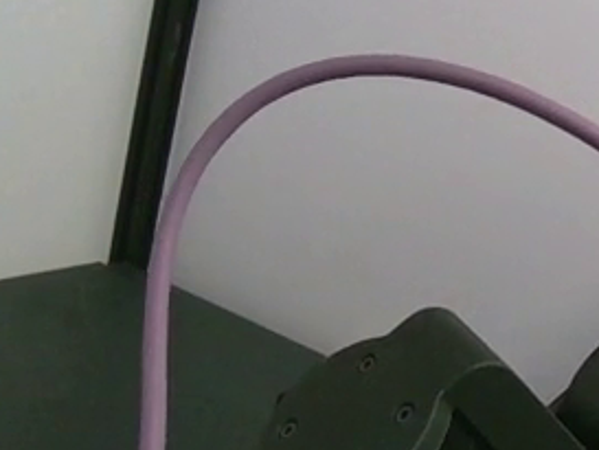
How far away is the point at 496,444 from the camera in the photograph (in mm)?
234

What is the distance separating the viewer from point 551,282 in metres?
0.808

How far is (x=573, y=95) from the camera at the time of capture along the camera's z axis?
787 millimetres

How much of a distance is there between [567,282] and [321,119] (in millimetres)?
278

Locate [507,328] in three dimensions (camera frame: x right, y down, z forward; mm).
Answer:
(185, 91, 837)

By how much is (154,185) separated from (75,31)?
18.1cm

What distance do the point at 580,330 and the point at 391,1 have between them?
0.335 metres

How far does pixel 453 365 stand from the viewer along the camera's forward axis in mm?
234

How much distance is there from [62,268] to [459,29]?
17.67 inches

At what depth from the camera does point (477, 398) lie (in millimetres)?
231

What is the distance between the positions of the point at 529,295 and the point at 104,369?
1.156 ft

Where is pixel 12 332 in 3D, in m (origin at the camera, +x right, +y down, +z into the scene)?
(-0.216, 0.087, 0.816)

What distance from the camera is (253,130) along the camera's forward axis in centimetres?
95.4

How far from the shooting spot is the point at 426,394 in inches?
9.17

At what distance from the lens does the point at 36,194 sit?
0.945 metres

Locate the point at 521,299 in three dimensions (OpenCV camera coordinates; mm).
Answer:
(195, 65, 826)

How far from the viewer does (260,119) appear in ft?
3.113
